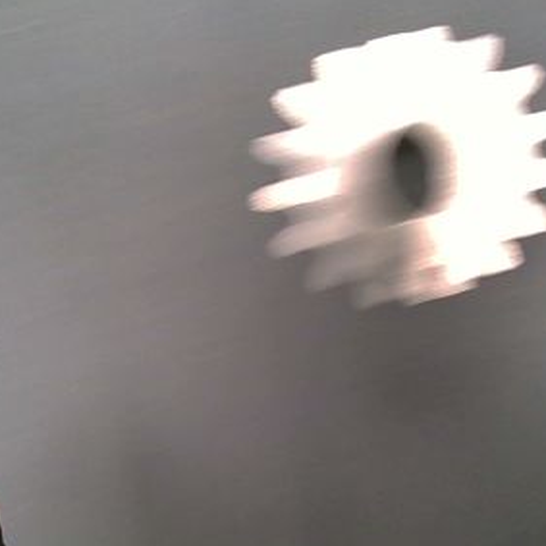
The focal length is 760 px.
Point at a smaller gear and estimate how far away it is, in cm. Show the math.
Position in the image: (375, 195)
Edge pixels: (383, 39), (438, 296)
Apparent span = sqrt((438 - 383)**2 + (296 - 39)**2) = 263 px
Actual span ~ 4.3 cm
Distance from the camera = focal length * actual span / apparent span = 760 * 4.3 / 263 = 12.4 cm
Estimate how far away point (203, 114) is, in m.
0.146
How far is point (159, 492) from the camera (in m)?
0.168
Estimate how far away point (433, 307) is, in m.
0.156
